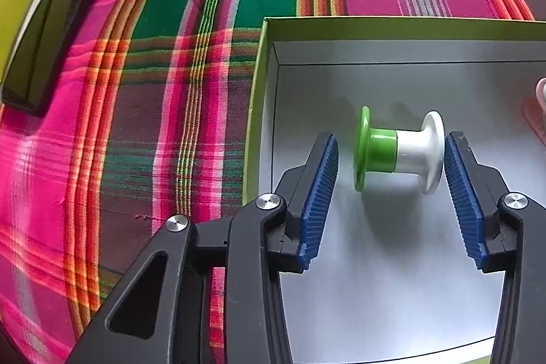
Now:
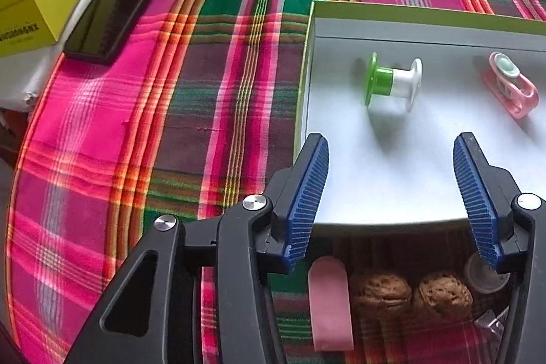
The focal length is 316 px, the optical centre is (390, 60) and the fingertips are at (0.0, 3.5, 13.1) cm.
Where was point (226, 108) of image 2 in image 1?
[165, 187]
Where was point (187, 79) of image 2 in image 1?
[118, 140]
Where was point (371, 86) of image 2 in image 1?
[364, 160]
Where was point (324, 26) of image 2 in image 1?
[288, 51]
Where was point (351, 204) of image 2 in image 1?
[339, 337]
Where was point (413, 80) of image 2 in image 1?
[429, 150]
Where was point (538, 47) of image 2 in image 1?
out of view
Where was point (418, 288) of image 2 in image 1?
out of view
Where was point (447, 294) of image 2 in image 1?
out of view
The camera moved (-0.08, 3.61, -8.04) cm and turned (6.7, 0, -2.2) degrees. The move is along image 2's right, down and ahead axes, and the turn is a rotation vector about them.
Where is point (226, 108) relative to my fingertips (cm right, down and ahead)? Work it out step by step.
Same point in image 1: (165, 187)
Lens distortion: too large to triangulate
Depth ≈ 18.3 cm
Right of the camera ≈ -10.6 cm
Down from the camera ≈ 3.1 cm
Offset = (right, down, depth) − fingertips = (-10.6, 3.1, 18.3) − (0.0, 3.5, 13.1) = (-10.6, -0.4, 5.2) cm
Between the fingers? no
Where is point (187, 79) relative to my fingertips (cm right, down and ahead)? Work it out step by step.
Same point in image 1: (118, 140)
Lens distortion: too large to triangulate
Depth ≈ 19.2 cm
Right of the camera ≈ -14.5 cm
Down from the camera ≈ 1.4 cm
Offset = (right, down, depth) − fingertips = (-14.5, 1.4, 19.2) − (0.0, 3.5, 13.1) = (-14.5, -2.1, 6.1) cm
Between the fingers? no
